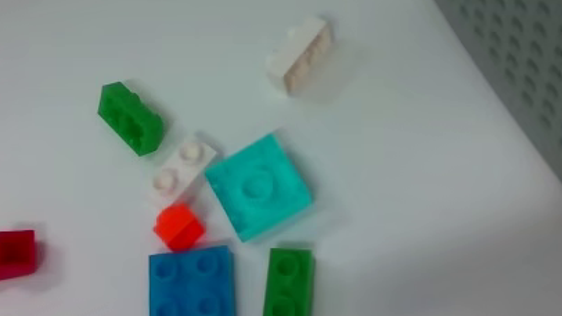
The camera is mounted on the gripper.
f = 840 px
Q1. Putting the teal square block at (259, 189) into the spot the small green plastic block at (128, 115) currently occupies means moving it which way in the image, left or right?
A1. Left

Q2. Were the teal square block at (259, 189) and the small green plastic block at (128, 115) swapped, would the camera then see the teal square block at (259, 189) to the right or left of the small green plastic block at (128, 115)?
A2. Left

